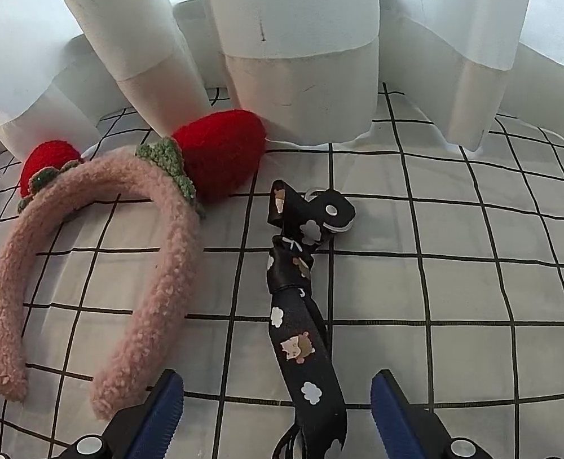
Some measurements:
Input: If you measured straight from the spot at (x=190, y=393) to the spot at (x=136, y=451) with a ruler, what would you get (centimeters)? A rough figure will do. Number only.
Output: 9
Input: Checking: how far is the spot at (x=268, y=405) from my camera right now (centimeters)? A rough figure will do. Number only.
Output: 14
Input: is the spot at (x=190, y=393) nearer to camera compared to the spot at (x=90, y=142)
Answer yes or no.
Output: yes
Input: Which is the more faraway one, the spot at (x=220, y=254) or the spot at (x=374, y=364)?
Output: spot at (x=220, y=254)
